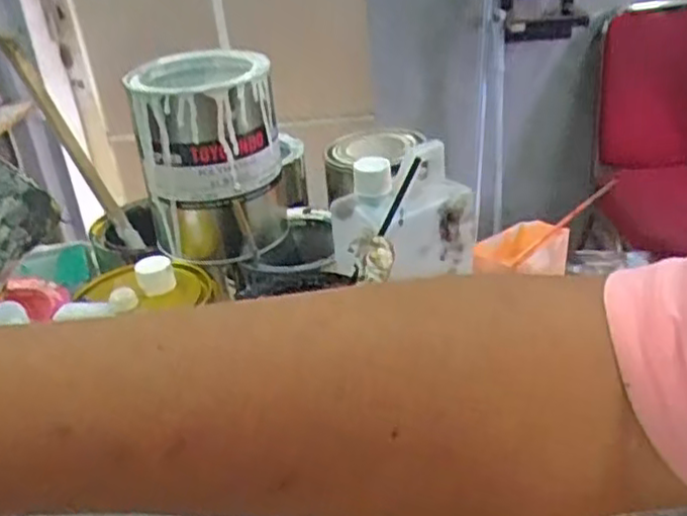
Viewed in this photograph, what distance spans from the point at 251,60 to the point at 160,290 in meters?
0.188

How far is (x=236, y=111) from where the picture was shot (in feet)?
1.670

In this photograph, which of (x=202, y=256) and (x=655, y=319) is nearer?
(x=655, y=319)

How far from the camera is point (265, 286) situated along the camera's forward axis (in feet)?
1.728

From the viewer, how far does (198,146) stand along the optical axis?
1.679 feet

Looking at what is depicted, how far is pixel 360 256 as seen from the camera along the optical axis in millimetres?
467

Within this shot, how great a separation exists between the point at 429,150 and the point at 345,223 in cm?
8.5

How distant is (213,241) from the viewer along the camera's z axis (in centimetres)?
55.5

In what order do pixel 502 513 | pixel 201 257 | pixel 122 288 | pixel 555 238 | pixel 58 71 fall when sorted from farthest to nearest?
1. pixel 58 71
2. pixel 555 238
3. pixel 201 257
4. pixel 122 288
5. pixel 502 513

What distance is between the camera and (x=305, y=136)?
217.5 cm

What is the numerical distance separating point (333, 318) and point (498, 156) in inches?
87.73

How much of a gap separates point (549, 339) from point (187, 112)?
343 mm

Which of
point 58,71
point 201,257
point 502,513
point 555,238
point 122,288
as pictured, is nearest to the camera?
point 502,513

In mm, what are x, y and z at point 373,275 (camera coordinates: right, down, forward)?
(19, 11, 456)

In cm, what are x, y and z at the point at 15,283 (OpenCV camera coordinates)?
(-25.5, 2.0, 56.1)

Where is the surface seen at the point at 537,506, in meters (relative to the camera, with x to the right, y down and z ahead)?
(0.061, 0.078, 0.225)

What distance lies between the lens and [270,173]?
554 millimetres

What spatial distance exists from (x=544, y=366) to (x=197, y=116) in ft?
1.147

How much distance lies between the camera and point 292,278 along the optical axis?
0.528 meters

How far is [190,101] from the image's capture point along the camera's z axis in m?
0.492

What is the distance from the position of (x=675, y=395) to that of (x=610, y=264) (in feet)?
2.096

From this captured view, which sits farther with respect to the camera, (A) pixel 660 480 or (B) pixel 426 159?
(B) pixel 426 159

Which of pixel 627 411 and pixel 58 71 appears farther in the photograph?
pixel 58 71
